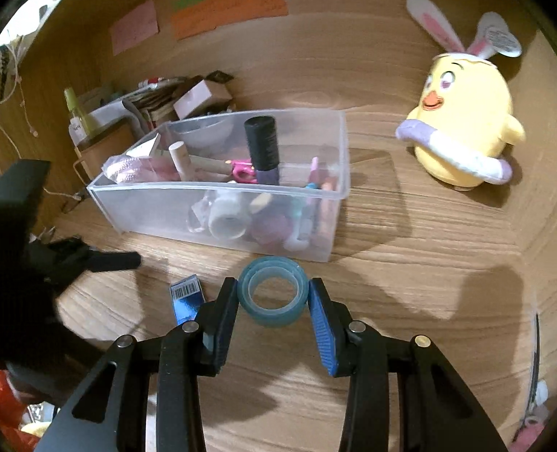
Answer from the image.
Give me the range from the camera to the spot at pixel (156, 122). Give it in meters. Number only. 0.292
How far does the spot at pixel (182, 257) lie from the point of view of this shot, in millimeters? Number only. 197
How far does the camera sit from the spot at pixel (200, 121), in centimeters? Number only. 26.8
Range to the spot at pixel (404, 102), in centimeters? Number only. 27.5
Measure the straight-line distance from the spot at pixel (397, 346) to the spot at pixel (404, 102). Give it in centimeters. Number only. 35.4
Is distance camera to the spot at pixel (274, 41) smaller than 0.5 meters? yes
